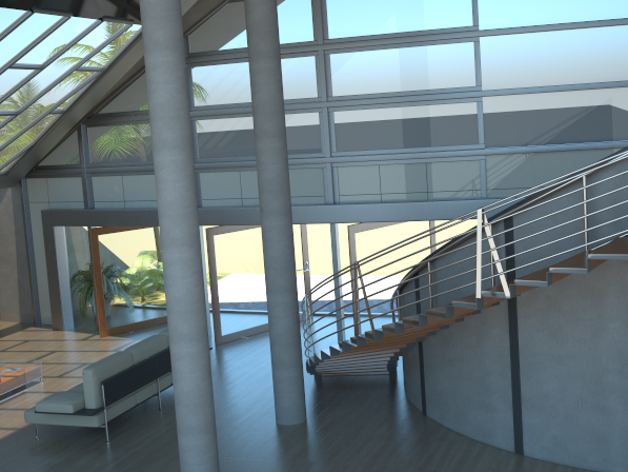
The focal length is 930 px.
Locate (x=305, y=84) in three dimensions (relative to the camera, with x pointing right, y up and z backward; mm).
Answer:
(-132, 2420, -14913)

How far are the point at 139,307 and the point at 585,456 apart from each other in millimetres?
10031

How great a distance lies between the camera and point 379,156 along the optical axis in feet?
47.9

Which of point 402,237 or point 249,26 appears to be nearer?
point 249,26

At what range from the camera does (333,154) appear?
48.8 feet

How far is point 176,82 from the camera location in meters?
8.73

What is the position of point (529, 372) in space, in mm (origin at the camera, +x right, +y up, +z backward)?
(2230, -1407, -9606)

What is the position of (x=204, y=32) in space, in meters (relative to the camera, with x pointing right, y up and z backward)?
(-1.82, 3.39, -15.51)

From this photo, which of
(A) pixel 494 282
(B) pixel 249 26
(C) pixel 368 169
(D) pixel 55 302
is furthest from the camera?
(D) pixel 55 302

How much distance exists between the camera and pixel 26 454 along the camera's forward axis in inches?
434

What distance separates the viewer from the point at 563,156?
13.8 meters

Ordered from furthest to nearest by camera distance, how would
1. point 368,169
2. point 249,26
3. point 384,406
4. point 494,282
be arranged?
1. point 368,169
2. point 384,406
3. point 249,26
4. point 494,282

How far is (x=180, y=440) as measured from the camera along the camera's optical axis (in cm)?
921

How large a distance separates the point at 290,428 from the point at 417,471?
6.94 feet

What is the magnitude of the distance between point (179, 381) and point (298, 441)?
2.22 meters

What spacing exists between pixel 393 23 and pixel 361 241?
3.41m

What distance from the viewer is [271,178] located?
10984 millimetres

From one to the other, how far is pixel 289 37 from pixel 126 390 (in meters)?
6.34

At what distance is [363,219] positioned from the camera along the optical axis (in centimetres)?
1459

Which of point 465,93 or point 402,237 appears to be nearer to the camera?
point 465,93

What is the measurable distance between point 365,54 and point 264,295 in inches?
182

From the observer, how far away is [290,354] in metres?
11.3
